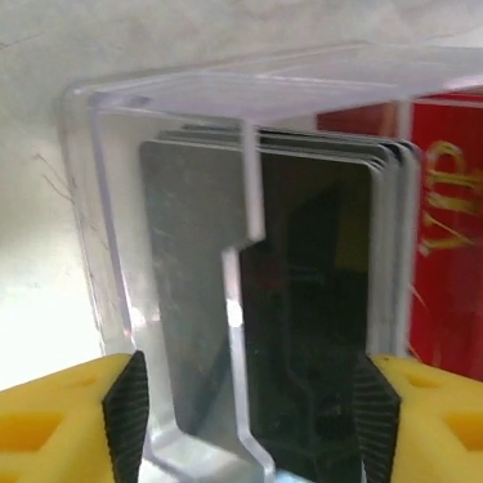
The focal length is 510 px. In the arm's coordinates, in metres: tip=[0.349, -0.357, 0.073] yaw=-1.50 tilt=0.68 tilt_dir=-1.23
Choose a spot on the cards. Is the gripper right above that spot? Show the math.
Cards: pixel (474, 253)
Going straight down, the gripper lands at: (129, 282)
Gap right in the image ≈ 0.060 m
Gap up in the image ≈ 0.012 m
Image right, in the arm's axes = (cos(yaw), sin(yaw)) = (cos(-1.50), sin(-1.50)) = (0.071, -0.997)
Image up, in the arm's axes = (-sin(yaw), cos(yaw)) = (0.997, 0.071)
Move = gap right × image right + gap up × image up = 0.060 × (0.071, -0.997) + 0.012 × (0.997, 0.071) = (0.016, -0.059) m
Target = tip + move = (0.349, -0.357) + (0.016, -0.059) = (0.365, -0.416) m
Length of the move = √(0.016² + (-0.059)²) = 0.061 m
Lined up (within 0.02 m)? 0.061 ≥ 0.02, so no
